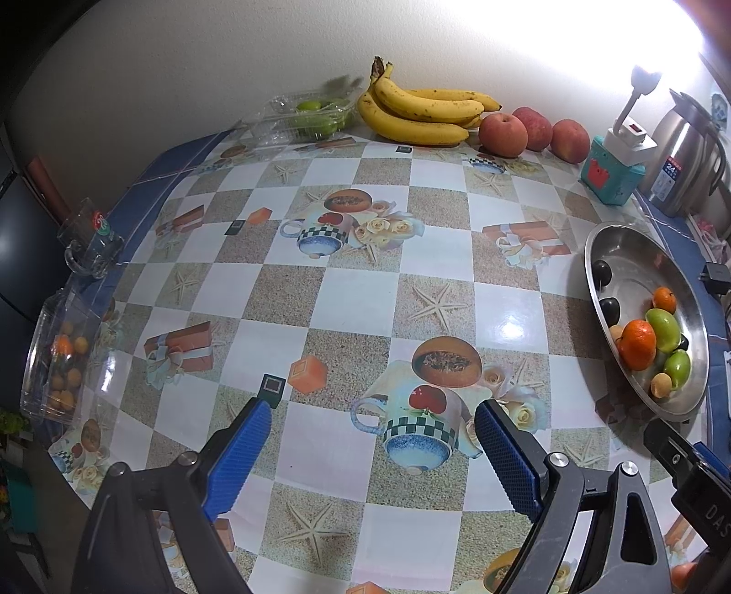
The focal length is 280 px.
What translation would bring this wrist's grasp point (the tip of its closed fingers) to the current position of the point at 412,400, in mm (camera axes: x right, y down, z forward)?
(30, 21, 60)

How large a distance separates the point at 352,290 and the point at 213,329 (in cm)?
13.4

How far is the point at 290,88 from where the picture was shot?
38.5 cm

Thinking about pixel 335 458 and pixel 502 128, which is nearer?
pixel 335 458

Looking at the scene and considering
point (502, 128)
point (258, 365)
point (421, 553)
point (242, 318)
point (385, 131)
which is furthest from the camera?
point (385, 131)

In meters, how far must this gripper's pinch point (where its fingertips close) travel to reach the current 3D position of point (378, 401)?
0.065

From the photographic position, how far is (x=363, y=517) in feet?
0.510

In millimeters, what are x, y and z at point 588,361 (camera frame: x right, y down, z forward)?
(191, 34, 189)

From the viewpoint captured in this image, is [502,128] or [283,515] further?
[502,128]

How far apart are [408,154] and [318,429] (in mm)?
341

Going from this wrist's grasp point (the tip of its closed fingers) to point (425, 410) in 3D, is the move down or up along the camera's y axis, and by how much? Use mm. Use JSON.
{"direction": "down", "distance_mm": 27}

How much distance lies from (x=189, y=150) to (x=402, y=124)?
0.481 metres

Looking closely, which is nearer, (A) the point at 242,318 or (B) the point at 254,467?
(B) the point at 254,467

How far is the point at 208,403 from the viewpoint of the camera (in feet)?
0.647

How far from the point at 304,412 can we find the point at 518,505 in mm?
158

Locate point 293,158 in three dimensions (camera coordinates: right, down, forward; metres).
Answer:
(-0.110, -0.232, 0.341)

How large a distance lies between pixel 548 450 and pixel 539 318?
0.111 m

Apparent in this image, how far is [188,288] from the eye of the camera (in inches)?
10.03

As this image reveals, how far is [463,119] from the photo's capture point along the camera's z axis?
30.5 cm

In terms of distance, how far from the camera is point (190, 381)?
20.7cm

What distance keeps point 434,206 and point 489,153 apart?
16.8 centimetres

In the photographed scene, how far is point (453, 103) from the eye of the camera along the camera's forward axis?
11.41 inches

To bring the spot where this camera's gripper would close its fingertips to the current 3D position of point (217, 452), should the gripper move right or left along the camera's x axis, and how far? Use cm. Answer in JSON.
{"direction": "left", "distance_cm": 4.7}

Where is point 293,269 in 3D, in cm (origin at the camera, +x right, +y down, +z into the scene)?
(-7.2, -4.9, 25.3)

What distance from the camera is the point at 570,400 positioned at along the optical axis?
0.582ft

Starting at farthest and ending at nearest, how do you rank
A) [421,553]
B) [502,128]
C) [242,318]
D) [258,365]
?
1. [502,128]
2. [242,318]
3. [258,365]
4. [421,553]

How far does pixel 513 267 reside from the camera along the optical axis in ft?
0.775
